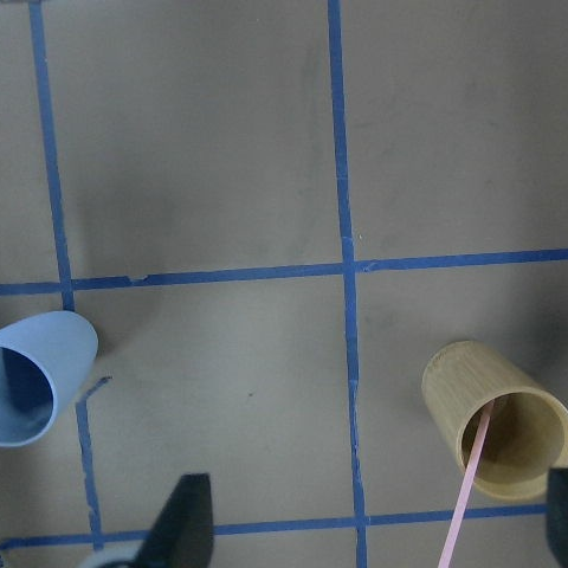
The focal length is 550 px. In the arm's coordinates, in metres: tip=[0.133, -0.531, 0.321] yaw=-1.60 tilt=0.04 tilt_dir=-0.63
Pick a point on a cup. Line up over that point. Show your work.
Cup: pixel (37, 360)
Going straight down, the gripper lands at: (342, 320)
Gap right in the image ~ -0.208 m
Gap up in the image ~ -0.005 m
Image right, in the arm's axes = (cos(yaw), sin(yaw)) = (cos(-1.60), sin(-1.60)) = (-0.029, -1.000)
Image up, in the arm's axes = (-sin(yaw), cos(yaw)) = (1.000, -0.029)
Move = gap right * image right + gap up * image up = -0.208 * (-0.029, -1.000) + (-0.005) * (1.000, -0.029) = (0.001, 0.208) m
New position = tip + move = (0.133, -0.531) + (0.001, 0.208) = (0.134, -0.323) m
Distance to move = sqrt(0.001**2 + 0.208**2) = 0.208 m
Already lined up (within 0.02 m)? 0.208 >= 0.02, so no
